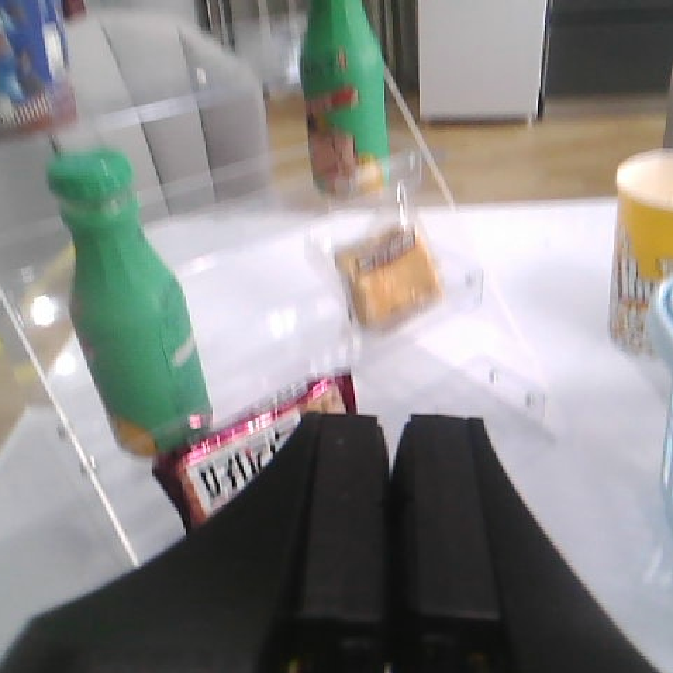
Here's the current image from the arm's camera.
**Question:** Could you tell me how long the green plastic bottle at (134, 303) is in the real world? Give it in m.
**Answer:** 0.193 meters

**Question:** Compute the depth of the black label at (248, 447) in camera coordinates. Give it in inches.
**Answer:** 17.5 inches

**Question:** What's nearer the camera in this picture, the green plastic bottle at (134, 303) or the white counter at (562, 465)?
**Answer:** The green plastic bottle

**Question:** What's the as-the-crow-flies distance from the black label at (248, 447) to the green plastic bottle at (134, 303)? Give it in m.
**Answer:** 0.117 meters

